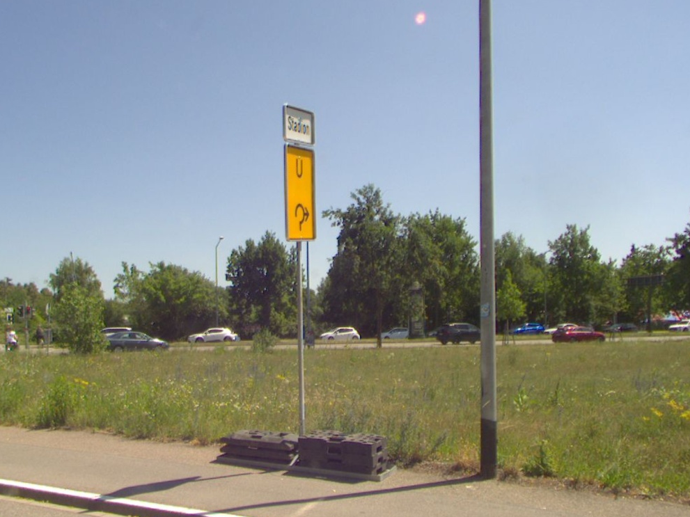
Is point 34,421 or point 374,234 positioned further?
point 374,234

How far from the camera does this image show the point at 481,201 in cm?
669

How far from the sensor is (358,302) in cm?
7390

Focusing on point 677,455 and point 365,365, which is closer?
point 677,455

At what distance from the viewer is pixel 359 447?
6.42m

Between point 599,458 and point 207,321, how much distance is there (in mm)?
68885

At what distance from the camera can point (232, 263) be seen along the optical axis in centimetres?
6931

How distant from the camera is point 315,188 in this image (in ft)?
23.8

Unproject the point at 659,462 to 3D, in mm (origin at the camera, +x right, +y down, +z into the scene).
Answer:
(3111, 1971, 7119)

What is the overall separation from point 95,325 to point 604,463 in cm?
2915

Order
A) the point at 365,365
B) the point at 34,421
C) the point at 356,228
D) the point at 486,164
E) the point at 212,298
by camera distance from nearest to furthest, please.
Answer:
the point at 486,164 < the point at 34,421 < the point at 365,365 < the point at 356,228 < the point at 212,298

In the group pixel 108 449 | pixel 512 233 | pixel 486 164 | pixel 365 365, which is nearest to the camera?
pixel 486 164

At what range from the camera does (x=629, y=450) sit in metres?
6.99

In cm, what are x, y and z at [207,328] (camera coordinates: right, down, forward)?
(-1504, 728, 7309)

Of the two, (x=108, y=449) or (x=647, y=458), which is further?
(x=108, y=449)

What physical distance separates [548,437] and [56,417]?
6.59 m

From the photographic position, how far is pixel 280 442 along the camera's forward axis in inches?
270

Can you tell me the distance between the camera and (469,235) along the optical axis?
75368mm

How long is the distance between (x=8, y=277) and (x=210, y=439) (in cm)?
5565

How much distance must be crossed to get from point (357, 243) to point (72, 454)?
39653 mm

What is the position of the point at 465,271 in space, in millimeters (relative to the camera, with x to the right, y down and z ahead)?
(12858, 1504, 77200)

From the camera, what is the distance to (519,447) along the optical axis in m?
7.06

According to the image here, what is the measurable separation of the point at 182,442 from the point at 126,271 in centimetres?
6476
